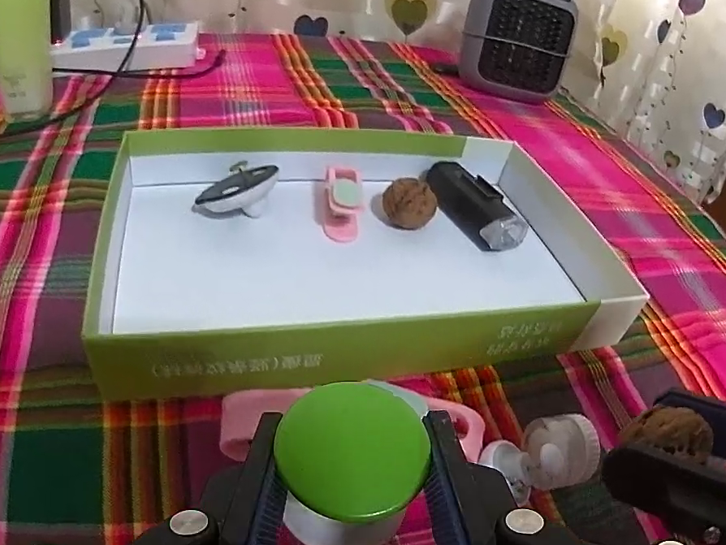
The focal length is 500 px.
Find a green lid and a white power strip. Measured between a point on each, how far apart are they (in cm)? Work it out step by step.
Green lid: at (352, 448), depth ≈ 10.0 cm
White power strip: at (166, 45), depth ≈ 38.1 cm
Offset across the image ≈ 30.5 cm
Depth offset = 38.1 - 10.0 = 28.1 cm
Straight-line distance = sqrt(offset across the image^2 + depth offset^2) = sqrt(30.5^2 + 28.1^2) = 41.5 cm
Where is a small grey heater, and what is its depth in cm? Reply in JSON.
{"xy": [518, 30], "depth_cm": 42.3}
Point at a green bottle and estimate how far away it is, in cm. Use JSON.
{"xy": [22, 1], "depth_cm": 24.2}
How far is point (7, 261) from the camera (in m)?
0.204
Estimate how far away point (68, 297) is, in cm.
19.5
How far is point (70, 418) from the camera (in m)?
0.157
